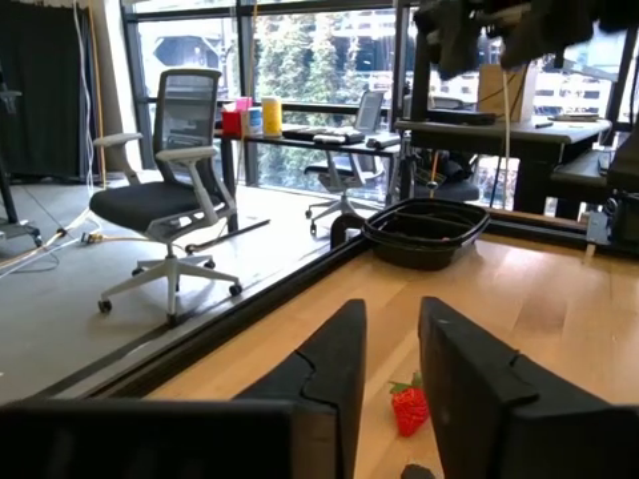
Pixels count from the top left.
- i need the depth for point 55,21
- 353 centimeters
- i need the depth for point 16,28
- 358 centimeters
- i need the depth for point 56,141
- 375 centimeters
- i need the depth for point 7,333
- 189 centimeters
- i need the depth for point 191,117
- 199 centimeters
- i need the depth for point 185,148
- 200 centimeters
